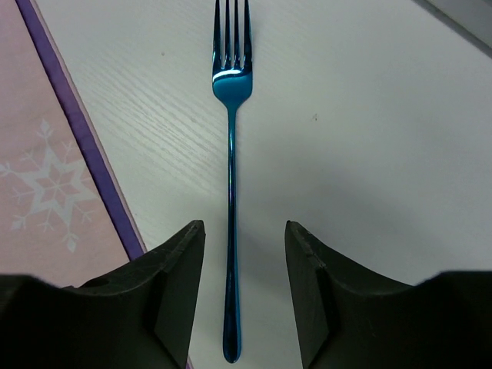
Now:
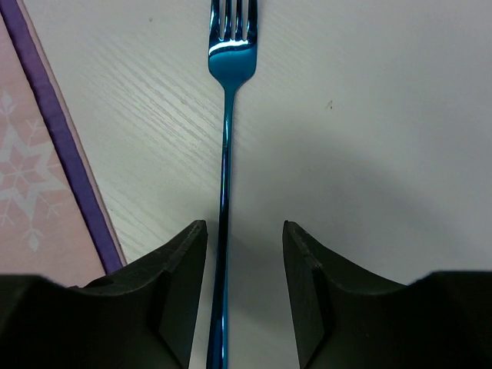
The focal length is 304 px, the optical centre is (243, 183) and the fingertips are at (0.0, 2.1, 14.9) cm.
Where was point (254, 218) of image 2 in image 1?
[258, 215]
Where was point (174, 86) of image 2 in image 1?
[185, 107]
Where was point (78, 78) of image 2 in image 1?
[104, 104]
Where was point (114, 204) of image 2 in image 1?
[138, 209]
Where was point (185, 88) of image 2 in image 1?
[194, 108]
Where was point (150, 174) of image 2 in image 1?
[167, 182]
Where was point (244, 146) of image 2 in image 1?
[246, 155]
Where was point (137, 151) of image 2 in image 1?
[156, 163]
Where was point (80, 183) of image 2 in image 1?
[108, 192]
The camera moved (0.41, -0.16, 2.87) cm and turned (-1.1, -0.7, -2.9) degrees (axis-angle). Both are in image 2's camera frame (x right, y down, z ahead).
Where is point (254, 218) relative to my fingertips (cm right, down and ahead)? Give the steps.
Match in image 1: (258, 215)
Lens distortion: small
Corrected for the turn = (258, 215) rotated by (1.1, 0.7, 2.9) degrees = (260, 210)
Disparity in y = 210 - 218 = -8 px, too small to triangulate
Depth by eye ~ 15.2 cm
Right of the camera = (x - centre x) * depth / focal length = (254 - 243) * 15.2 / 304 = 0.5 cm
Down from the camera = (y - centre y) * depth / focal length = (218 - 183) * 15.2 / 304 = 1.8 cm
Offset = (right, down, depth) - fingertips = (0.5, 1.8, 15.2) - (0.0, 2.1, 14.9) = (0.5, -0.3, 0.3) cm
Between the fingers? yes
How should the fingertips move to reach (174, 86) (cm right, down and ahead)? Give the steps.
Match in image 1: (185, 107)
Lens distortion: small
Corrected for the turn = (185, 107) rotated by (1.1, 0.7, 2.9) degrees = (193, 98)
Disparity in x = 193 - 174 = 19 px
Pixels from centre = 193 - 243 = -50 px
Depth = (focal length * move right - pixels from centre * move ahead) / disparity = (304 * 0.41 - (-50) * 2.87) / 19 = (124.64 - (-143.5)) / 19 = 268.14 / 19 = 14.1 cm
Right of the camera = (x - centre x) * depth / focal length = (174 - 243) * 14.1 / 304 = -3.2 cm
Down from the camera = (y - centre y) * depth / focal length = (86 - 183) * 14.1 / 304 = -4.5 cm
Offset = (right, down, depth) - fingertips = (-3.2, -4.5, 14.1) - (0.0, 2.1, 14.9) = (-3.2, -6.6, -0.8) cm
Between the fingers? no
